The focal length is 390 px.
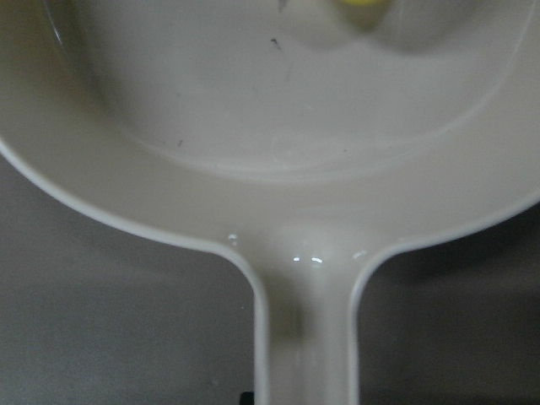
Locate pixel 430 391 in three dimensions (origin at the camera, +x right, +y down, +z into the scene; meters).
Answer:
(0.078, 0.090, 0.190)

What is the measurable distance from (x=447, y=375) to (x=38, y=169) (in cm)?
19.6

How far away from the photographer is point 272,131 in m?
0.171

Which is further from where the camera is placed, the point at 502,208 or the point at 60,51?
the point at 60,51

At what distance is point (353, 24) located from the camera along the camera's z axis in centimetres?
16.3

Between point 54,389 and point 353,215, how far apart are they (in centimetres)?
17.3

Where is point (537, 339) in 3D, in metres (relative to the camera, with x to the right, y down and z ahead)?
(0.126, 0.063, 0.184)

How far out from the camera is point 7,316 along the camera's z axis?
0.620ft

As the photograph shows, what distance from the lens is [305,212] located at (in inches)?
5.93

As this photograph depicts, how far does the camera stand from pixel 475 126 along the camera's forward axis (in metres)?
0.161

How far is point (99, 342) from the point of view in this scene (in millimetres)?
190

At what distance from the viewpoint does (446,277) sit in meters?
0.179

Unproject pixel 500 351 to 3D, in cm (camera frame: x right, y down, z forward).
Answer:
(10.9, 7.0, 18.5)

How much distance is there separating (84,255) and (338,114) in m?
0.132

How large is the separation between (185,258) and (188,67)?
8.5 centimetres

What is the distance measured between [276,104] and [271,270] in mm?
75

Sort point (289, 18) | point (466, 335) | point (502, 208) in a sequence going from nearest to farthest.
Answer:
1. point (502, 208)
2. point (289, 18)
3. point (466, 335)

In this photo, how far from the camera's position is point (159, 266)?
181mm

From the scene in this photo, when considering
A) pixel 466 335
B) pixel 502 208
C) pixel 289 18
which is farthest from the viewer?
pixel 466 335

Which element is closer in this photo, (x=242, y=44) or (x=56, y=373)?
(x=242, y=44)

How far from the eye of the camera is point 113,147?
0.527 feet

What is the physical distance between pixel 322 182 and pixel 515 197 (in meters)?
0.068

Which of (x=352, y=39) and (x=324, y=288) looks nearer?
(x=324, y=288)
